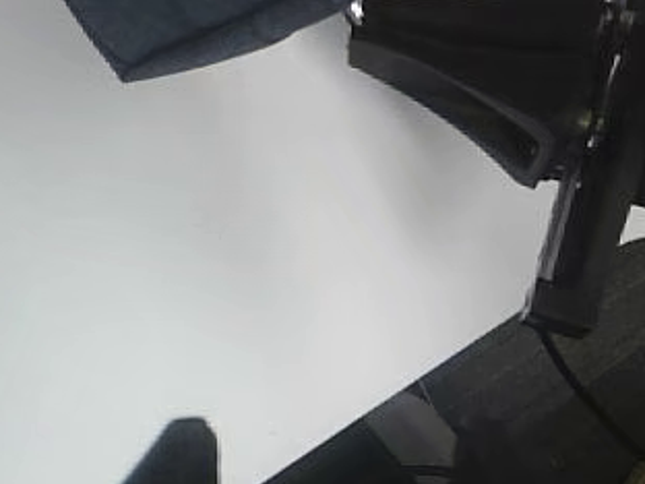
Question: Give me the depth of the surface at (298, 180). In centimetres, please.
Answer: ~38.8 cm

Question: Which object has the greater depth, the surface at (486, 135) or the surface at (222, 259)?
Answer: the surface at (222, 259)

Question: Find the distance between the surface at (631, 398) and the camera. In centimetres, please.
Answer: ~138.9 cm

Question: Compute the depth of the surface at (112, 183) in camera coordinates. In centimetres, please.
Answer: ~35.9 cm

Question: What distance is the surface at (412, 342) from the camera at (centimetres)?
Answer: ~41.5 cm

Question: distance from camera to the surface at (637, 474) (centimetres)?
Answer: ~132.6 cm

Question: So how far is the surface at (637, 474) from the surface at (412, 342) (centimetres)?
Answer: ~101.8 cm

